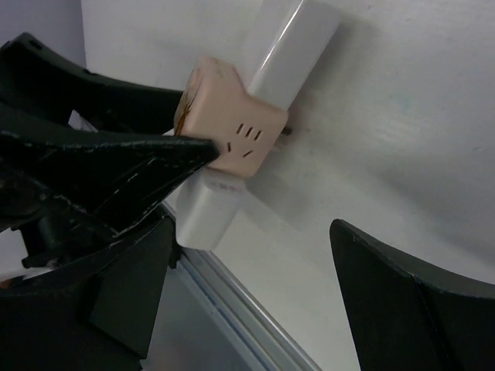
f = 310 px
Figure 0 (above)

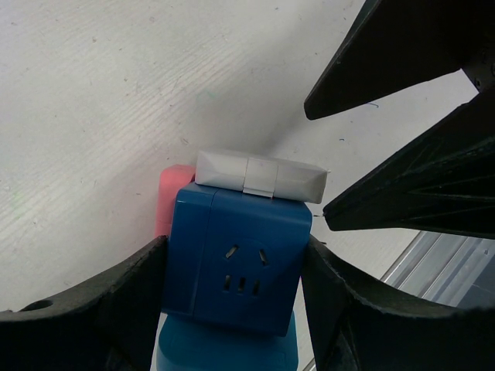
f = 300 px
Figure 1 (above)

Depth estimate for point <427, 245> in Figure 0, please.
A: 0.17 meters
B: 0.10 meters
A: 0.17 meters
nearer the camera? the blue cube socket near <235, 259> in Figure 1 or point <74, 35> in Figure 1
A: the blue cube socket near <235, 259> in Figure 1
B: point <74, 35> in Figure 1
A: the blue cube socket near <235, 259> in Figure 1
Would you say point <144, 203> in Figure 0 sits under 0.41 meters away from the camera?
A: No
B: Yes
B: Yes
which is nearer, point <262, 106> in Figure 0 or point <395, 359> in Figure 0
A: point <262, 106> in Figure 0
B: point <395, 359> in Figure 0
B: point <395, 359> in Figure 0
